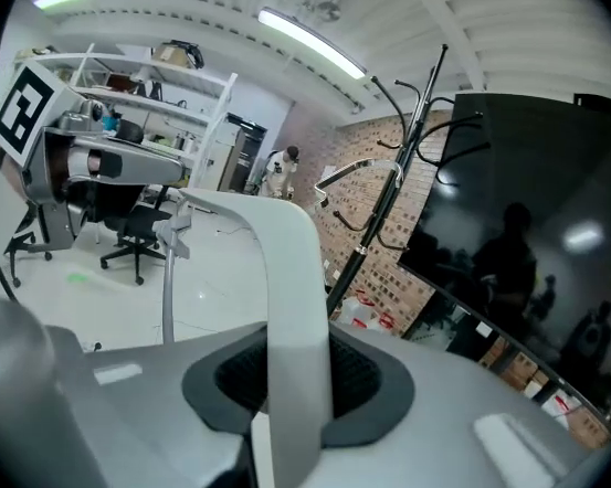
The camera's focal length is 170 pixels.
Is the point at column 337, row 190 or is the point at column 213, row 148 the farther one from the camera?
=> The point at column 213, row 148.
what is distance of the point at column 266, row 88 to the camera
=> About 13.6 feet.
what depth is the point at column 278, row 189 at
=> About 8.1 feet.
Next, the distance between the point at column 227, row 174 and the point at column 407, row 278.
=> About 11.0 feet.
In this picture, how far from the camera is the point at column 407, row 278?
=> About 3.8 feet.
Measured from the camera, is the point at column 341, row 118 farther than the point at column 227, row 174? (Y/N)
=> N.
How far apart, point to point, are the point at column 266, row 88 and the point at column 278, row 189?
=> About 15.2 feet.
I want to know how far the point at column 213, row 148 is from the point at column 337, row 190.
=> About 7.5 feet.
